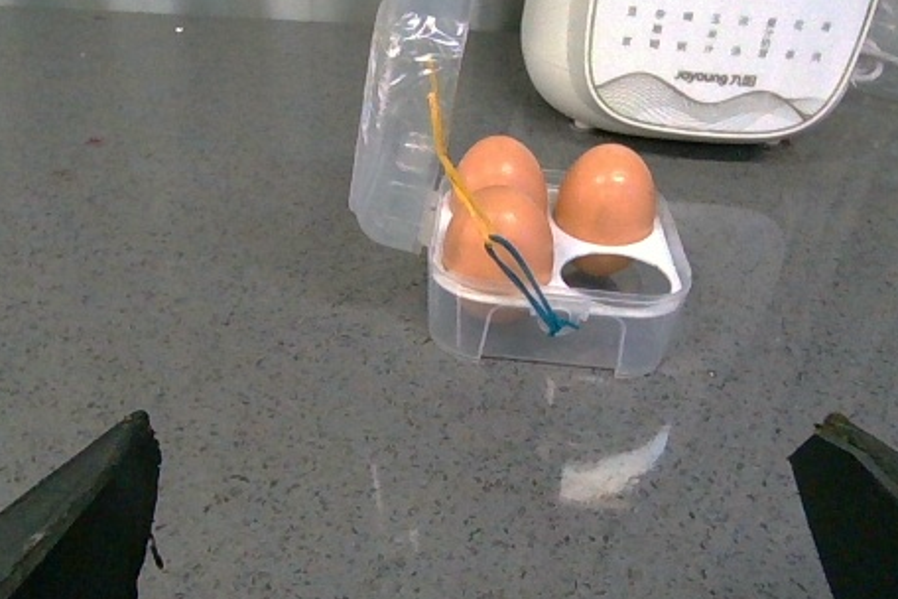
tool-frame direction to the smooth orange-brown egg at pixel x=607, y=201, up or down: Down.
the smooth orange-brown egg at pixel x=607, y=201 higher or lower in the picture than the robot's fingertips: Higher.
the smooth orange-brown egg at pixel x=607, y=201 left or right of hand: Right.
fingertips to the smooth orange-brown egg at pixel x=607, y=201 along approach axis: 21.8 cm.
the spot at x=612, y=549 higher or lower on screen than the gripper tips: Lower.
